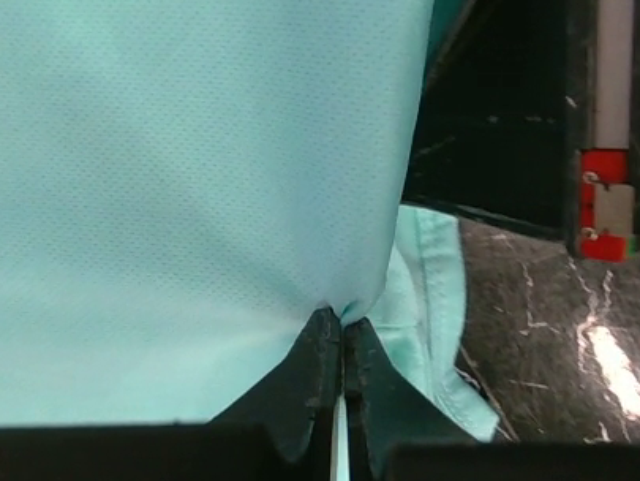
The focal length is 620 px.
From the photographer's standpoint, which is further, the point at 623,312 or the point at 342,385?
the point at 623,312

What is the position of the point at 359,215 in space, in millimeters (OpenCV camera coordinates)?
(9, -5, 137)

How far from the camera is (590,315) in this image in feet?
0.71

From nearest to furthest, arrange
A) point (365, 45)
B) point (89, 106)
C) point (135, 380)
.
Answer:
point (365, 45), point (89, 106), point (135, 380)

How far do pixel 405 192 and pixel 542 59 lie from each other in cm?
5.4

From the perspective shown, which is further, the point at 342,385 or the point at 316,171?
the point at 316,171

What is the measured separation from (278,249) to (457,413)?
11.1cm

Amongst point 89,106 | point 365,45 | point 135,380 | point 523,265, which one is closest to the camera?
point 365,45

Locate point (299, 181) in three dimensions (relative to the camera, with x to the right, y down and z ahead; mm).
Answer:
(-5, -14, 143)

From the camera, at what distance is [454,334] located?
0.683 ft

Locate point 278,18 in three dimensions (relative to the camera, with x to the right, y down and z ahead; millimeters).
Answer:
(-9, -49, 136)

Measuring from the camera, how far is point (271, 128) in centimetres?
14.3

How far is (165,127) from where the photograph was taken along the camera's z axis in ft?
0.50

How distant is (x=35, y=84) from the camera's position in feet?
0.50

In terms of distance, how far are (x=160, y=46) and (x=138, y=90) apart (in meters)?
0.01

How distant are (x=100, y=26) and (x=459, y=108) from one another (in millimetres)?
87

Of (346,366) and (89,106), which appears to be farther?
(89,106)

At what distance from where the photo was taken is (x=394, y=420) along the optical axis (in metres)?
0.08

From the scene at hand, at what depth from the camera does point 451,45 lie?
0.15m

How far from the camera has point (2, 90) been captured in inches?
6.05

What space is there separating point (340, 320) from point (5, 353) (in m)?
0.10

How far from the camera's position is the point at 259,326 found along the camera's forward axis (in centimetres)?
16.0
